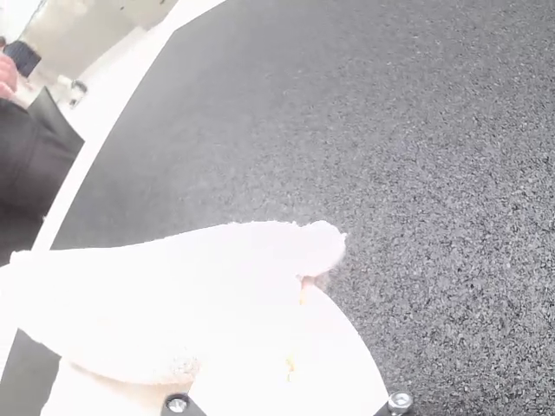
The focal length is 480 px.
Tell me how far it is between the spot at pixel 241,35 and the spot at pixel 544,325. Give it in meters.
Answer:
About 0.520 meters.
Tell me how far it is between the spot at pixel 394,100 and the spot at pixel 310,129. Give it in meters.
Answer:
About 0.074 meters.
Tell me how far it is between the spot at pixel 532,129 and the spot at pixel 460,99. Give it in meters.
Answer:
About 0.060 meters.
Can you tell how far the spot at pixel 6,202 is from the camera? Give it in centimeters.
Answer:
About 96.5 centimeters.
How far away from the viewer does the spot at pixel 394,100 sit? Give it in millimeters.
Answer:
About 311 millimeters.
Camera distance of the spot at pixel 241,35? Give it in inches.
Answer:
About 22.7 inches.
